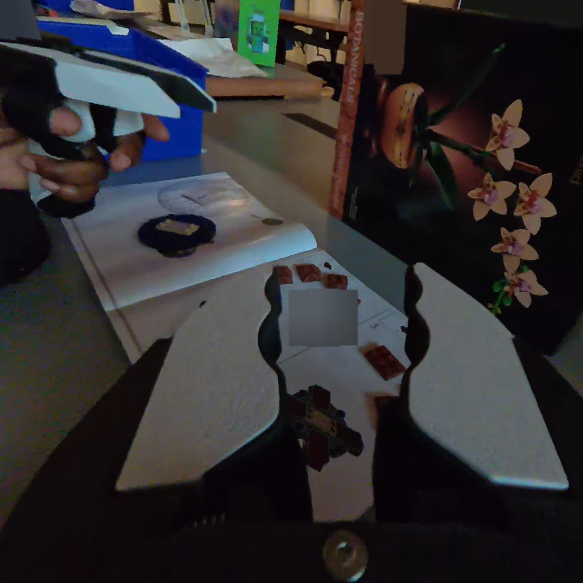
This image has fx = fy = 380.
* **the point at [317, 96] z distance from camera:** 0.881 m
* **the point at [2, 155] z distance from camera:** 0.275 m
* **the point at [438, 346] z distance from camera:** 0.084 m
* **the point at [359, 79] z distance from camera:** 0.319 m
* **the point at [305, 516] z distance from camera:** 0.168 m
